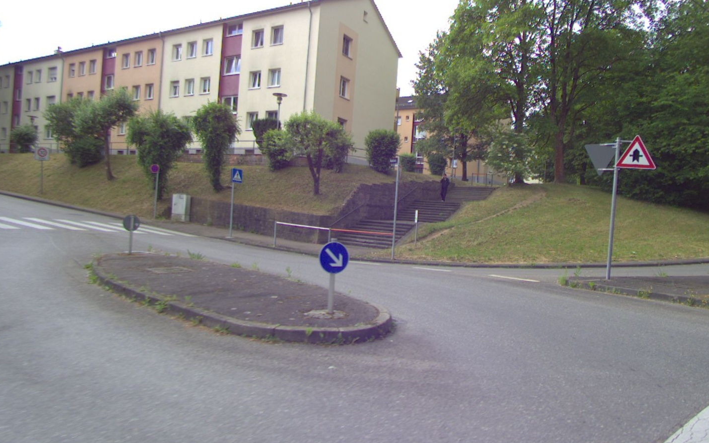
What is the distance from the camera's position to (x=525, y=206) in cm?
2679

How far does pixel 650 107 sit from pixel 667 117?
243 centimetres

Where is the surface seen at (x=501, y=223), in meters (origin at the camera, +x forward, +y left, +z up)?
(23.06, -7.02, -0.12)

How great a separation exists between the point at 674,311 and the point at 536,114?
32.2m

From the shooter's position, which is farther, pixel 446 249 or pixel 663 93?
pixel 663 93

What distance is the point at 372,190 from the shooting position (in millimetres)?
25471

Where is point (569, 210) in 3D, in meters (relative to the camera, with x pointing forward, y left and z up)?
(26.07, -11.56, 0.59)

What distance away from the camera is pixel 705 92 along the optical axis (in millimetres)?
29527

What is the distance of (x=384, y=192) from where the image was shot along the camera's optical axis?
87.8 ft

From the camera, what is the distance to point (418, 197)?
3016 cm

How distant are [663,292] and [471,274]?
172 inches

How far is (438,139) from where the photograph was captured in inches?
2039

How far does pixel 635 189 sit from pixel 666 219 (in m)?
5.80

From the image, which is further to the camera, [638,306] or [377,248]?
[377,248]

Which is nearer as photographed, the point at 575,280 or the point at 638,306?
the point at 638,306

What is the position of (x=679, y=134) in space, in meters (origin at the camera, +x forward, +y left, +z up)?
(28.39, -18.94, 4.85)

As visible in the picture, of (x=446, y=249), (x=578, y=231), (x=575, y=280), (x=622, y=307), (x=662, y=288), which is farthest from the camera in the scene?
(x=578, y=231)

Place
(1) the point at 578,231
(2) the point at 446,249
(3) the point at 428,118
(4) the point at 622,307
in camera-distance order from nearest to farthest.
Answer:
(4) the point at 622,307 < (2) the point at 446,249 < (1) the point at 578,231 < (3) the point at 428,118

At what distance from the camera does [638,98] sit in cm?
3063

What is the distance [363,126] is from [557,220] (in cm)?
1628

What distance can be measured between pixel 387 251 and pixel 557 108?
84.5 feet

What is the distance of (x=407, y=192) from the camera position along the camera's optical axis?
2893 centimetres

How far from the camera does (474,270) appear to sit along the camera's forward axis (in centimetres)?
1427
